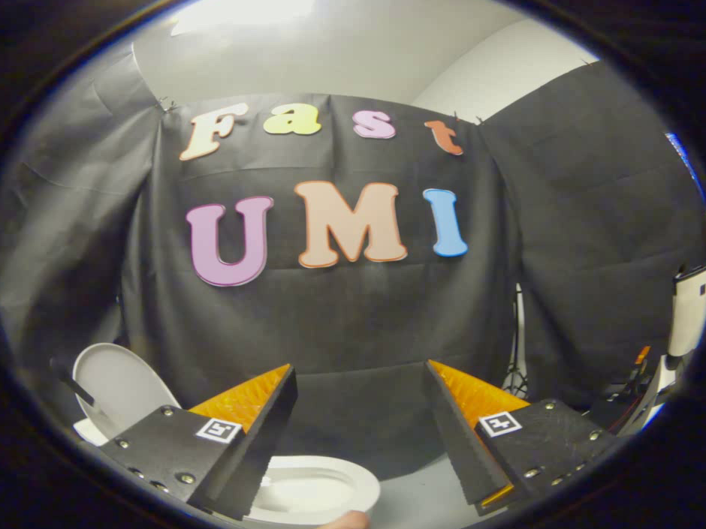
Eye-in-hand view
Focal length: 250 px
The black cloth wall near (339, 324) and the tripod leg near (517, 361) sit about 82.6 cm from each other.
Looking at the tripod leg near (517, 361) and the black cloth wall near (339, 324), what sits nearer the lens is the black cloth wall.
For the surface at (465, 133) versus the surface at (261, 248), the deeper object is the surface at (465, 133).
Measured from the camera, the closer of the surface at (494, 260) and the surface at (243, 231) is the surface at (243, 231).
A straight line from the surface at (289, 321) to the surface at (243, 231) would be 35.4 cm long.
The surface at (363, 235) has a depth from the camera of 77.4 cm.
